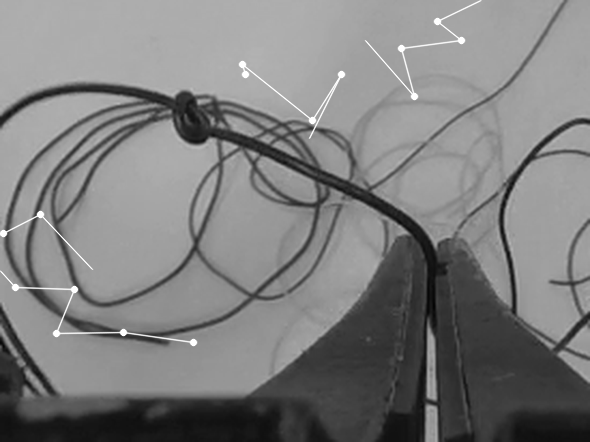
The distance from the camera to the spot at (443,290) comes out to 11 cm.
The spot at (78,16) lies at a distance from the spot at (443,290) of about 68 cm.
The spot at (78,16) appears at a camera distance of 74 cm.
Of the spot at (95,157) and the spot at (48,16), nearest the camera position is the spot at (95,157).
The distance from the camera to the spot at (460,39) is 60 cm.
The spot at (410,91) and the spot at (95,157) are 24 cm apart.
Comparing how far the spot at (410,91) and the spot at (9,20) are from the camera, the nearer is the spot at (410,91).
